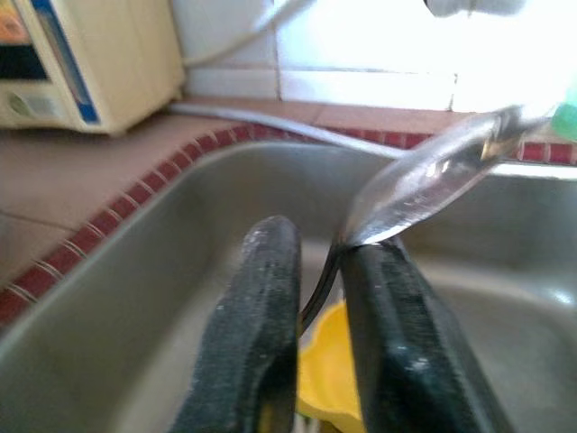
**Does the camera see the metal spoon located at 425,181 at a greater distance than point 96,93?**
nope

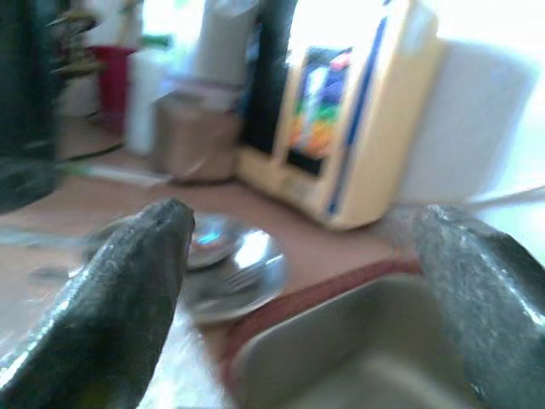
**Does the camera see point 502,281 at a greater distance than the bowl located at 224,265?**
nope

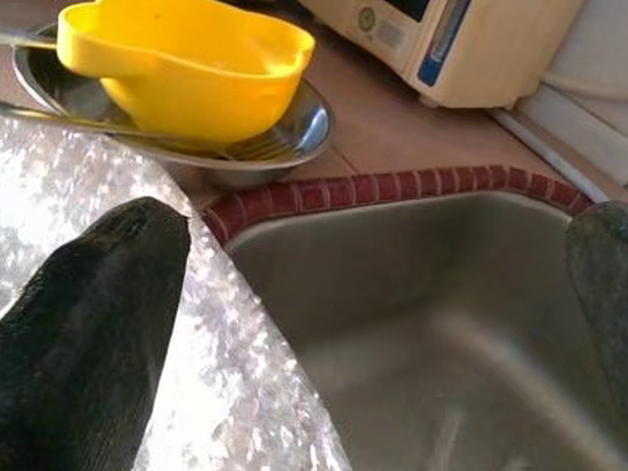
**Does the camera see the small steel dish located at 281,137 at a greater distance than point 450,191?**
nope

